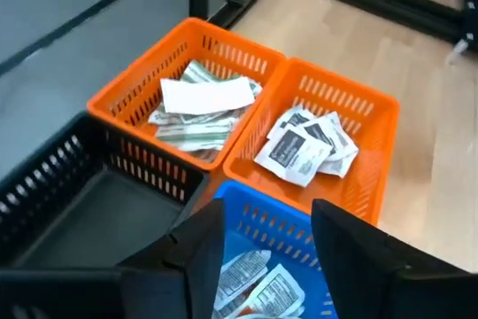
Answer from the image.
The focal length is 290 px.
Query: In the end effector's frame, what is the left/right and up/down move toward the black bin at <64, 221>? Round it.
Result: Move the gripper 0.15 m to the left and 0.06 m down.
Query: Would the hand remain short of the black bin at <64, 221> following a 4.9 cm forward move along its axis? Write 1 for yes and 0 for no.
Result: 1
